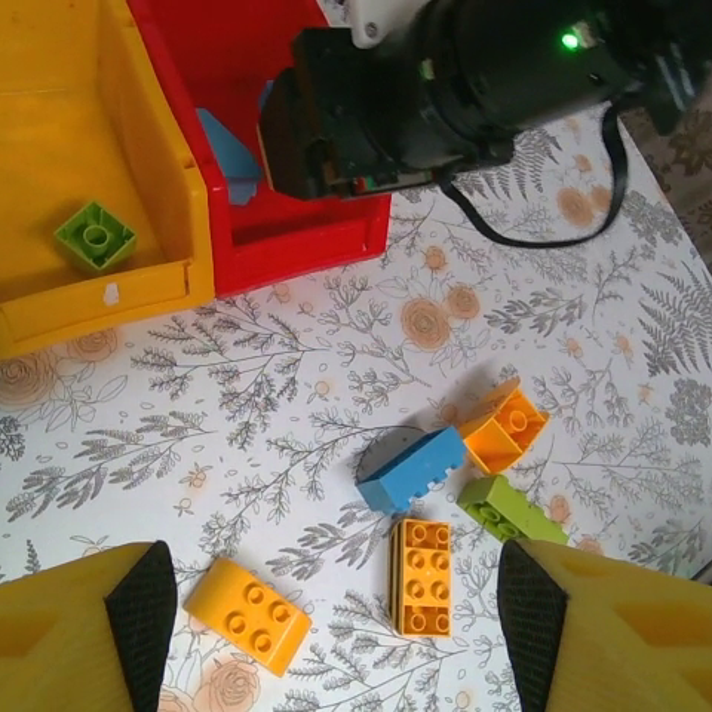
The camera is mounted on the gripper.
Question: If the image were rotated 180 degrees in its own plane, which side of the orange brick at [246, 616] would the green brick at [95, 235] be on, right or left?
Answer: right

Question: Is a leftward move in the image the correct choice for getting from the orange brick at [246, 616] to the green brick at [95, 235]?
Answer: yes

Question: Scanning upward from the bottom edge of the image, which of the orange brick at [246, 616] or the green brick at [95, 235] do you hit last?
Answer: the green brick

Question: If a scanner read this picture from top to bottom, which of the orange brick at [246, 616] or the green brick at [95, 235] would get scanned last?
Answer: the orange brick

